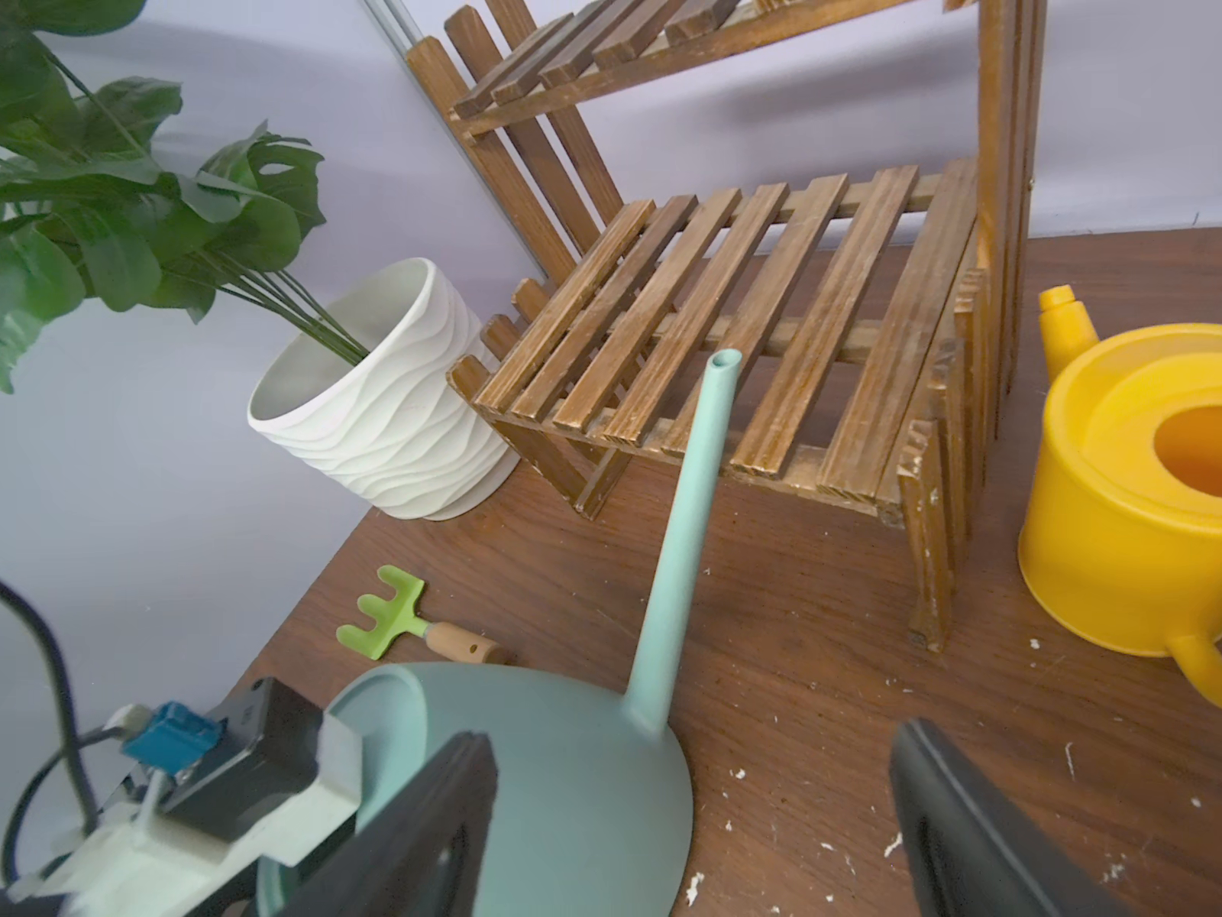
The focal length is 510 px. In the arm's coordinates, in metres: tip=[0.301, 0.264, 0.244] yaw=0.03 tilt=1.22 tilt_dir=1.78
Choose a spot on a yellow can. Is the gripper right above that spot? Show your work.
Yellow can: at (1213, 437)
Where the gripper would land: (883, 871)
Offset right in the image ~ 0.167 m
Offset up in the image ~ 0.114 m
Image right, in the arm's axes = (cos(yaw), sin(yaw)) = (cos(0.03), sin(0.03)) = (1.000, 0.030)
Image up, in the arm's axes = (-sin(yaw), cos(yaw)) = (-0.030, 1.000)
Move = offset right * image right + offset up * image up = 0.167 * (1.000, 0.030) + 0.114 * (-0.030, 1.000) = (0.164, 0.119) m
Target = tip + move = (0.301, 0.264) + (0.164, 0.119) = (0.465, 0.383) m
Distance to move = sqrt(0.164**2 + 0.119**2) = 0.203 m
Lined up (within 0.02 m)? 0.203 >= 0.02, so no
